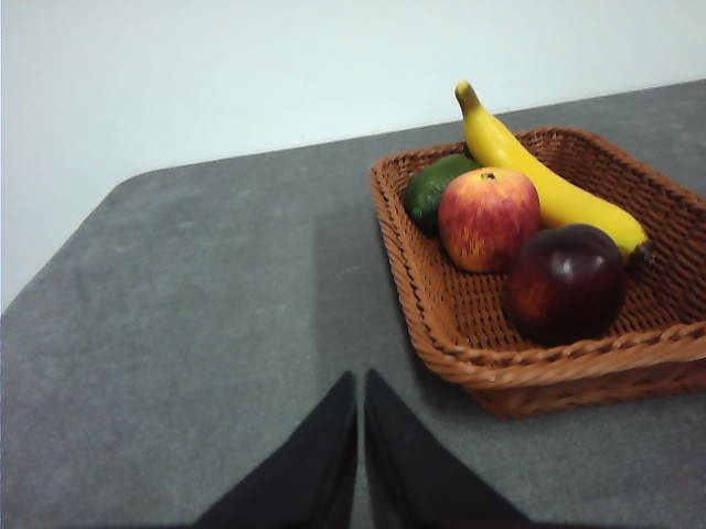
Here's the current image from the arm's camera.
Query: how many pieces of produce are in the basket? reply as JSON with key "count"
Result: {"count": 4}
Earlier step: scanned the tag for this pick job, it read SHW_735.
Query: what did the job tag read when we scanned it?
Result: The job tag read SHW_735.
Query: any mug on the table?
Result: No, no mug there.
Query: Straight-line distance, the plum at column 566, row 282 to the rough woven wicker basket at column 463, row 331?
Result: Estimated: 0.075 m.
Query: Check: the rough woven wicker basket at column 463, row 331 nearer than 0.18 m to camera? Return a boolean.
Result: false
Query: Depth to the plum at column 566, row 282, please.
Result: It's roughly 0.266 m from the lens.
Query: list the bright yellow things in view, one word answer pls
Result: Banana
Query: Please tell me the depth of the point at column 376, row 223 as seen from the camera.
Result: Looks like 0.482 m.
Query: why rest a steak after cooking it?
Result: Resting lets the juices settle so less runs out when you cut it.
